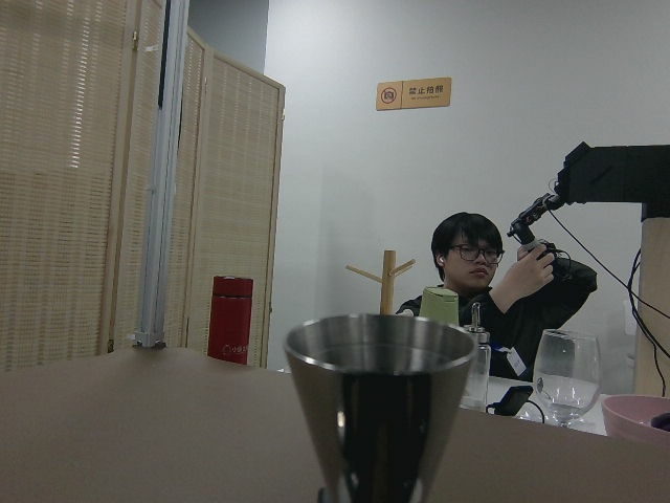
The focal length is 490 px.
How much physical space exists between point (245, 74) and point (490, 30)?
1.348m

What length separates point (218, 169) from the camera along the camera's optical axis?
68.87 inches

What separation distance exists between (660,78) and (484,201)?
91.3cm

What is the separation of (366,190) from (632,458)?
7.544 feet

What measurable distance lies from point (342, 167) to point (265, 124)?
86.8 cm

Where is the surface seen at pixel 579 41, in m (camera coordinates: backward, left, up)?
(-2.281, -1.146, 1.000)

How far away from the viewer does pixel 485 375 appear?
2.554ft

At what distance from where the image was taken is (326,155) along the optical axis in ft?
9.157

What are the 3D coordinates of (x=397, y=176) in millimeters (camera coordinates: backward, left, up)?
(-2613, -331, 417)

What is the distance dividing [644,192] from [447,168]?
1.531 metres

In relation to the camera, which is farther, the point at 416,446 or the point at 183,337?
the point at 183,337

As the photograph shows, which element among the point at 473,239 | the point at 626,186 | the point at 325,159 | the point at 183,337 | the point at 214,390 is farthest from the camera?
the point at 325,159

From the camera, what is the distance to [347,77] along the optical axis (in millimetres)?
2762

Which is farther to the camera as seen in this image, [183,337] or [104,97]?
[183,337]

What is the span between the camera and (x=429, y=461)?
20.4cm

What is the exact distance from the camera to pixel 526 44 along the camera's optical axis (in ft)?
7.801

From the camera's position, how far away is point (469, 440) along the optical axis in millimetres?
466

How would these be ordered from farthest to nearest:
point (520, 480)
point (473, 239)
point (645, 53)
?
point (645, 53) → point (473, 239) → point (520, 480)

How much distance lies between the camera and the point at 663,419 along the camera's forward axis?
21.76 inches

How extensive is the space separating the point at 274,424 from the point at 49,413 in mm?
215

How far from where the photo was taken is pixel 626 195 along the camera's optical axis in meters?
1.023

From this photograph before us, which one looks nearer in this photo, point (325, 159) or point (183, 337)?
point (183, 337)

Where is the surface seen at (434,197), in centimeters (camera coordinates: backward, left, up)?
(-252.8, -51.6, 29.4)
